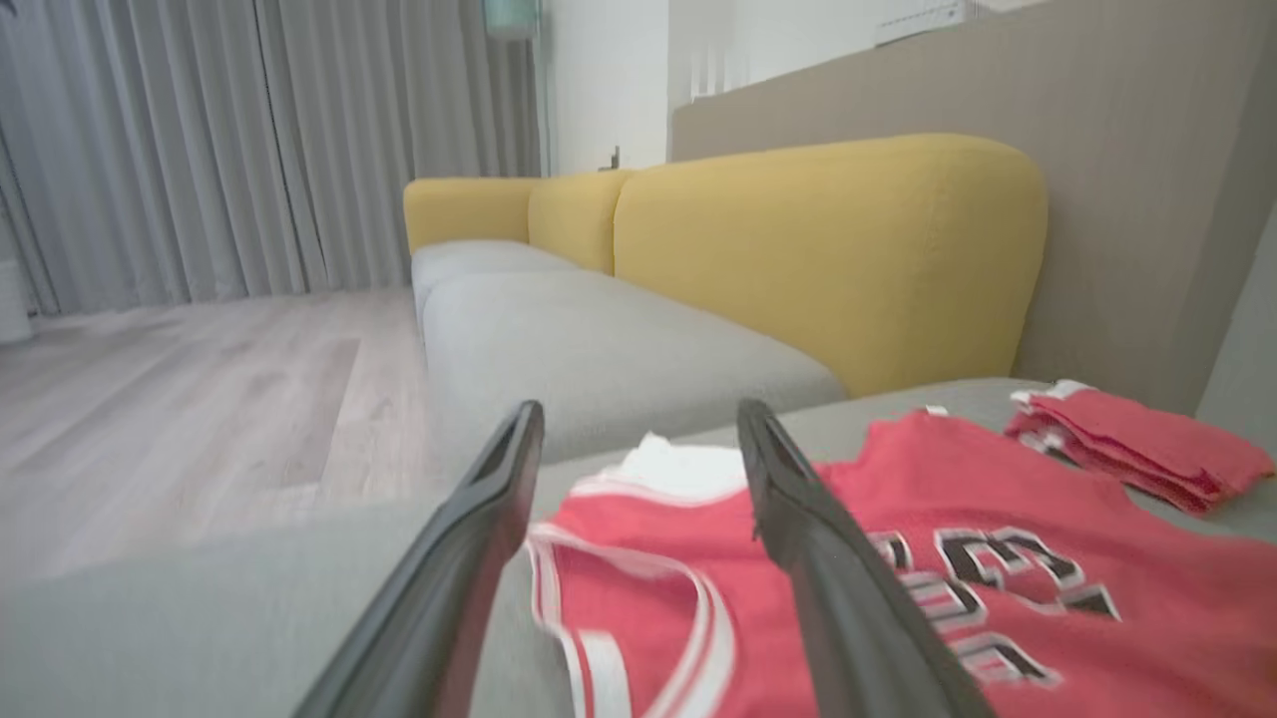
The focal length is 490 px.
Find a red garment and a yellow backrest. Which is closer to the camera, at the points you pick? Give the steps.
Red garment: pixel (1074, 636), depth: about 20.5 cm
Yellow backrest: pixel (858, 245), depth: about 74.1 cm
Depths: 20.5 < 74.1
Answer: red garment
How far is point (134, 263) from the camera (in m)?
2.666
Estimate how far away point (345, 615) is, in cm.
25.2
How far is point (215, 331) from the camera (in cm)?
223.7
